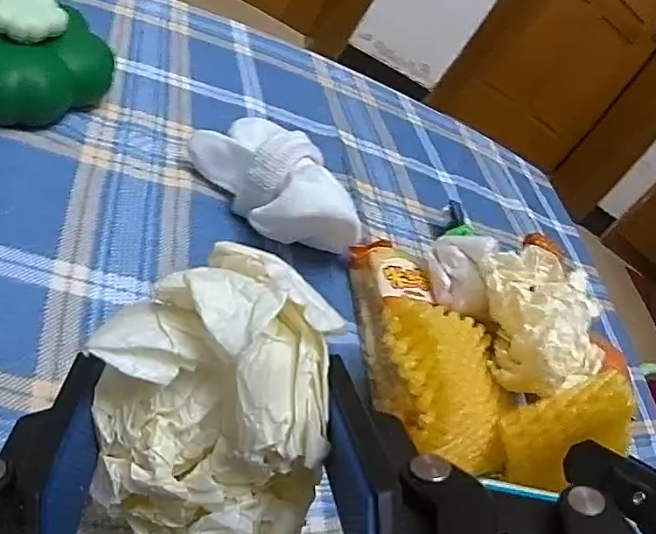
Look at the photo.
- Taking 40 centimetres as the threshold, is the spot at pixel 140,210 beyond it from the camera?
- No
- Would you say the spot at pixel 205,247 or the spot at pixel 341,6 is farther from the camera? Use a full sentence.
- Between the spot at pixel 341,6 and the spot at pixel 205,247, the one that lies farther from the camera is the spot at pixel 341,6.
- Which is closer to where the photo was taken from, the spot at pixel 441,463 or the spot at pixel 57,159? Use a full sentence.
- Between the spot at pixel 441,463 and the spot at pixel 57,159, the lens is nearest to the spot at pixel 441,463.
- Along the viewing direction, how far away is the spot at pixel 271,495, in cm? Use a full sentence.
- In camera coordinates, the spot at pixel 271,495 has a depth of 9.9 centimetres.
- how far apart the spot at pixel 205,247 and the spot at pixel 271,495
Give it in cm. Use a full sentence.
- Taking depth into account, the spot at pixel 205,247 and the spot at pixel 271,495 are 13.7 centimetres apart.
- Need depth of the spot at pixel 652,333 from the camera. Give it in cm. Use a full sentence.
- The distance between the lens and the spot at pixel 652,333 is 211.0 centimetres.
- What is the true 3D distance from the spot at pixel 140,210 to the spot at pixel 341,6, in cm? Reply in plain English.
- Straight-line distance, the spot at pixel 140,210 to the spot at pixel 341,6: 167.8 centimetres.
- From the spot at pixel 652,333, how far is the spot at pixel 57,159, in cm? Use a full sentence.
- The spot at pixel 652,333 and the spot at pixel 57,159 are 252.1 centimetres apart.
